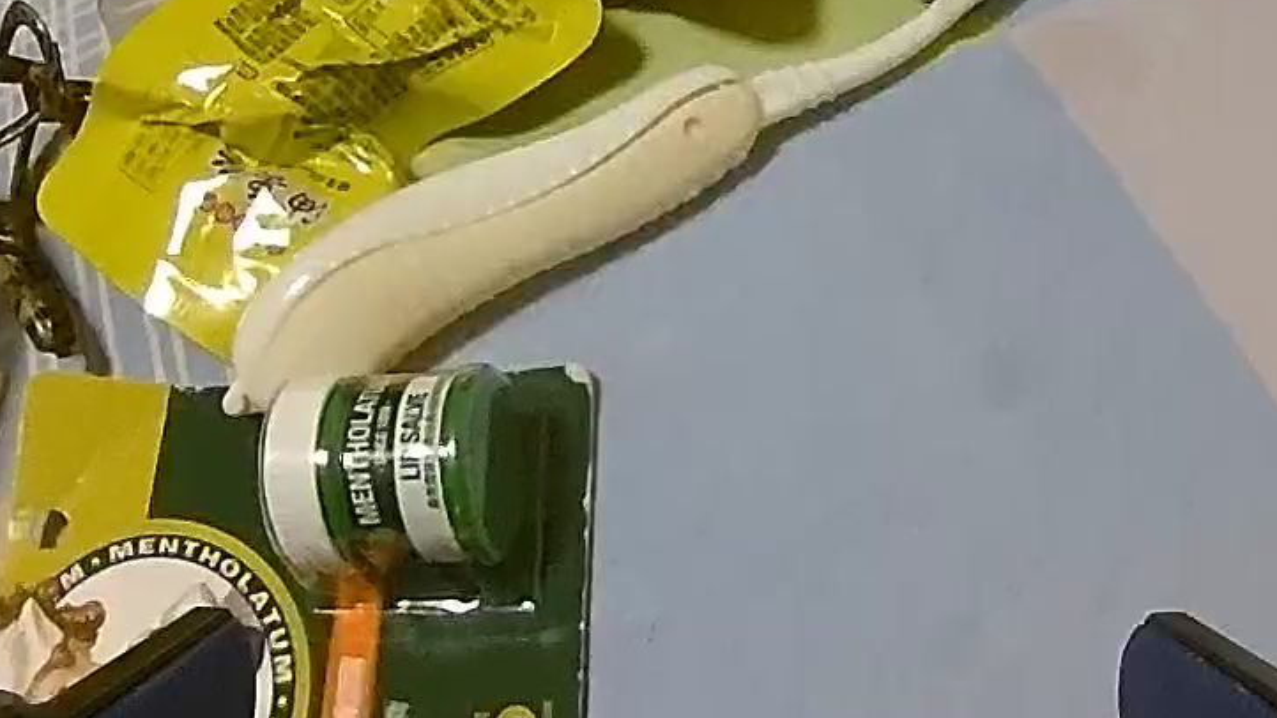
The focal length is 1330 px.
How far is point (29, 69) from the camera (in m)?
0.27
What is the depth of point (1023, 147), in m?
0.24
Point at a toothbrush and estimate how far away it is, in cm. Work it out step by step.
Location: (430, 252)
Endpoints: (605, 112), (661, 216)
Size in pixels = sqrt((661 - 605)^2 + (216 - 112)^2) = 118 px
True size ≈ 2.1 cm
Distance = focal length * true size / size in pixels = 1330 * 2.1 / 118 = 23.7 cm
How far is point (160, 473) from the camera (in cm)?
23.0
